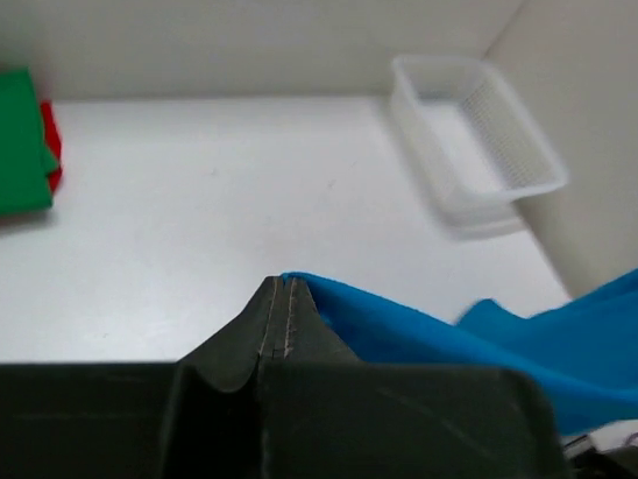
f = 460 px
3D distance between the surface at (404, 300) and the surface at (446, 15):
547 millimetres.
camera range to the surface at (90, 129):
702 millimetres.
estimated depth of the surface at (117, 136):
711 millimetres.
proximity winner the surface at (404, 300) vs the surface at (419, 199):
The surface at (404, 300).
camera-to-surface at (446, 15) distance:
867 millimetres.
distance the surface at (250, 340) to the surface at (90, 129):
728 millimetres.
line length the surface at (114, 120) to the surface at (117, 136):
35 millimetres.
